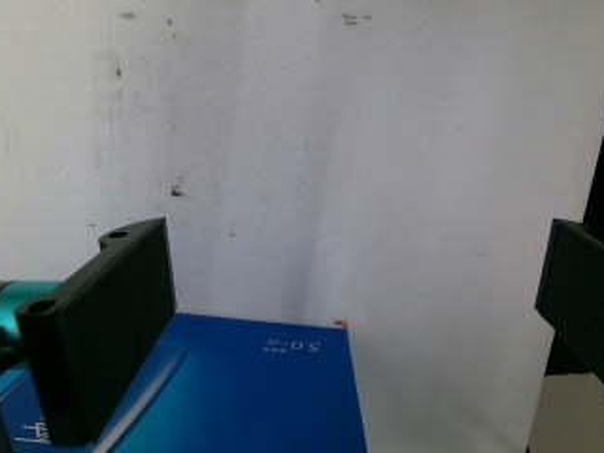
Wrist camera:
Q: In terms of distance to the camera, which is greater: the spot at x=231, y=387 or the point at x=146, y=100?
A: The point at x=146, y=100
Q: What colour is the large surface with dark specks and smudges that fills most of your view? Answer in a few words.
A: White or pale grey
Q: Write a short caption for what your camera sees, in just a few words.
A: Open gripper over a blue printed item
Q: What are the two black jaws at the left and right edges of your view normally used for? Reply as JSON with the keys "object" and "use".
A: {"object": "gripper jaws", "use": "grasping and holding objects"}
